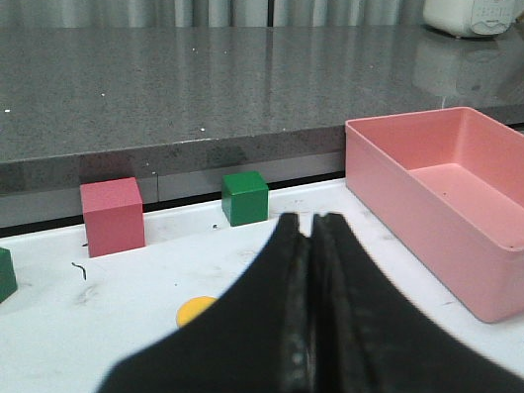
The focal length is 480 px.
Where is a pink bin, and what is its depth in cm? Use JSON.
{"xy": [517, 226], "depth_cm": 67.2}
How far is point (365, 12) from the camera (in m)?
1.394
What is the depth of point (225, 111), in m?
0.713
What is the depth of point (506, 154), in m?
0.733
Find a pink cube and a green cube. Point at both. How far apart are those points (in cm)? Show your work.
Pink cube: pixel (111, 203), depth ≈ 53.6 cm
Green cube: pixel (244, 189), depth ≈ 60.6 cm
Gap in the image plane ≈ 13.6 cm
Depth gap = 60.6 − 53.6 = 7.0 cm
Distance = √(gap in the image plane² + depth gap²) = √(13.6² + 7.0²) = 15.3 cm
